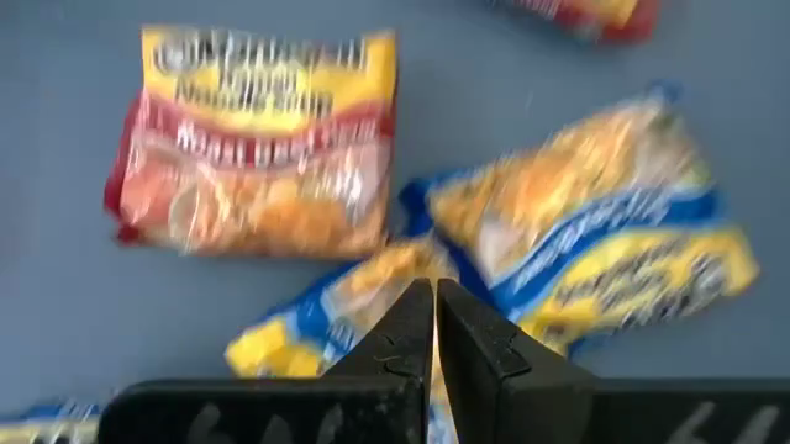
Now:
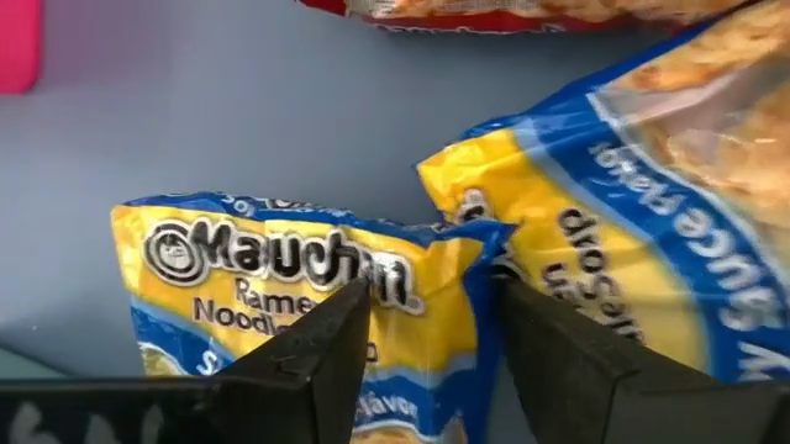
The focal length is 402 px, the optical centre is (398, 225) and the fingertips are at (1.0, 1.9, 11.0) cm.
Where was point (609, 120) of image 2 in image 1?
[334, 311]
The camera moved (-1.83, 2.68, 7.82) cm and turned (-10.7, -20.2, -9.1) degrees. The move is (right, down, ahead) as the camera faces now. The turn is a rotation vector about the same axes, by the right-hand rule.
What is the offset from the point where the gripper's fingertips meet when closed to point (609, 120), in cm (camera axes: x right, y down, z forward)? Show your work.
Same point in image 1: (334, 311)
Lens distortion: small
Corrected for the turn = (334, 311) rotated by (10.7, 20.2, 9.1) degrees = (470, 235)
Disparity in x = 470 − 609 = -139 px
Pixels from centre = 470 − 398 = 72 px
Depth = (focal length × move right − pixels from centre × move ahead) / disparity = (402 × (-1.83) − 72 × 7.82) / (-139) = (-735.66 − 563.04) / (-139) = -1298.7 / (-139) = 9.3 cm
Right of the camera = (x − centre x) × depth / focal length = (609 − 398) × 9.3 / 402 = 4.9 cm
Down from the camera = (y − centre y) × depth / focal length = (120 − 225) × 9.3 / 402 = -2.4 cm
From the fingertips = (right, down, depth) − fingertips = (4.9, -2.4, 9.3) − (1.0, 1.9, 11.0) = (3.9, -4.3, -1.7) cm
Would closing now pinch that exact spot? no
